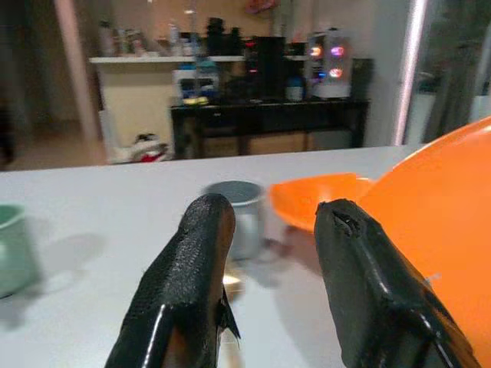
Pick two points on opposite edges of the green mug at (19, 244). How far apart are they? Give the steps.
Actual size ~ 9.1 cm
Endpoints: (19, 206), (19, 289)
Size in pixels = 289 - 206 = 83 px
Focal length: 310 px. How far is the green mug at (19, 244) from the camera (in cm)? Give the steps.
Distance = focal length * actual size / size in pixels = 310 * 9.1 / 83 = 34.0 cm
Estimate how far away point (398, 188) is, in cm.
26.3
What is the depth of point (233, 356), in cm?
25.9
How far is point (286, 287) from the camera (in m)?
0.336
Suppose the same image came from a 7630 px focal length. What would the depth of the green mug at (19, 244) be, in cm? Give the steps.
Distance = focal length * actual size / size in pixels = 7630 * 9.1 / 83 = 836.5 cm
